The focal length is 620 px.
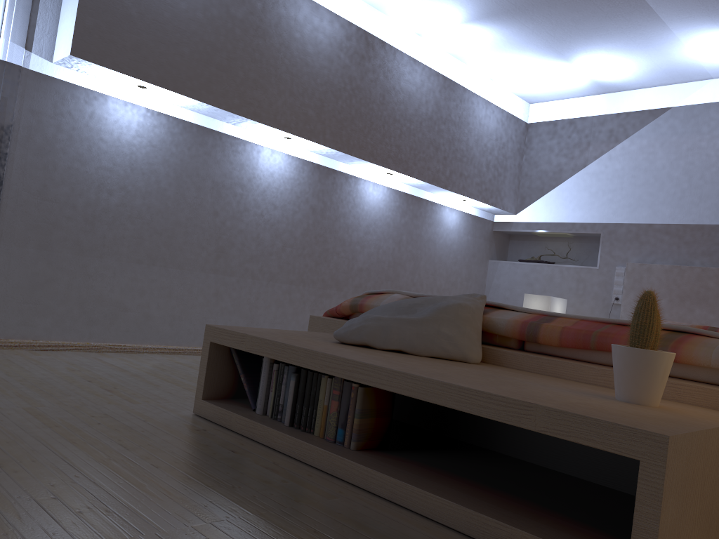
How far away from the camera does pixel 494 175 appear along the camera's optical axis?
17.3ft

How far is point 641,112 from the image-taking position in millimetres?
4873

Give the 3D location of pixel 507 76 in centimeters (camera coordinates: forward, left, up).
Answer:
(502, -119, 155)

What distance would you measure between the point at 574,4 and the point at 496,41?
0.73 m

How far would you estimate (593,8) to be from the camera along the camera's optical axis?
376cm

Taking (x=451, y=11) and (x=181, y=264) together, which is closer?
(x=181, y=264)

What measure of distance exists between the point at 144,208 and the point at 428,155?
218 centimetres

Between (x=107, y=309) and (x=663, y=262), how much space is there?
12.6 feet

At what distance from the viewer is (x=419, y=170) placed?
4.57 m

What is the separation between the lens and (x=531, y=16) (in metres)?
3.97

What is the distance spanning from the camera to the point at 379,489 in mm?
1490

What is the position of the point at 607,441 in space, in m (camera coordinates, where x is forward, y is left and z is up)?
(1.13, -0.45, -0.31)

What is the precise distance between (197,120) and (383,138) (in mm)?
1316

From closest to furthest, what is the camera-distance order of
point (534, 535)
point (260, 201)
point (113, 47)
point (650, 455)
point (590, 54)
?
point (650, 455) < point (534, 535) < point (113, 47) < point (260, 201) < point (590, 54)

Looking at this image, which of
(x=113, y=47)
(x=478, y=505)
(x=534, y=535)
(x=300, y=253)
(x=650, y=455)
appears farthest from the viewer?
(x=300, y=253)

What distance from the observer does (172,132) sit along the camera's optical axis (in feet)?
11.2

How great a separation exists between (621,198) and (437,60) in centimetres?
181

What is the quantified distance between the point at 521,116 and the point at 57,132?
3877 millimetres

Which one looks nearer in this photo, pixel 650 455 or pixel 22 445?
pixel 650 455

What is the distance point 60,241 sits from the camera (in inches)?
120

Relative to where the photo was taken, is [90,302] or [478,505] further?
[90,302]

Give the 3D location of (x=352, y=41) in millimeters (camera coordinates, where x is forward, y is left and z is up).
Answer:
(4024, 48, 1472)

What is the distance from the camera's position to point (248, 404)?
6.90ft
